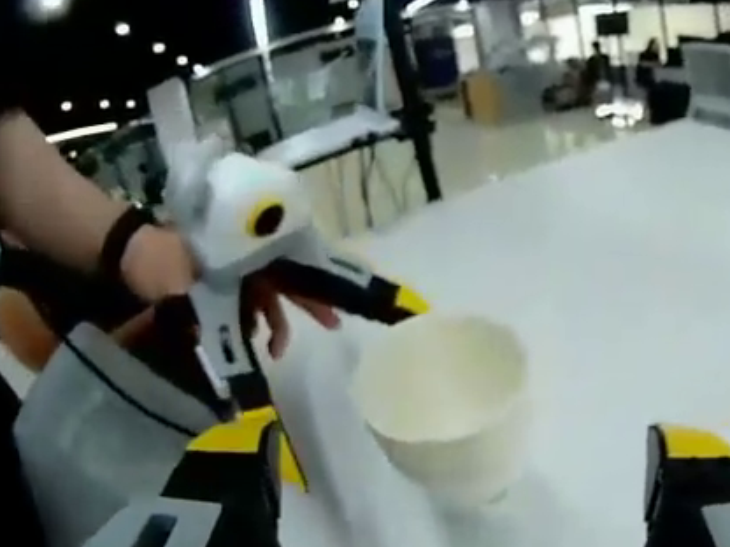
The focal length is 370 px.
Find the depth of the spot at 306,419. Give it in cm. It's 29.7 centimeters away.
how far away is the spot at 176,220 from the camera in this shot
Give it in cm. 20.6 centimeters from the camera.
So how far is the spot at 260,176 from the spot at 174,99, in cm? It's about 711.4 centimeters.
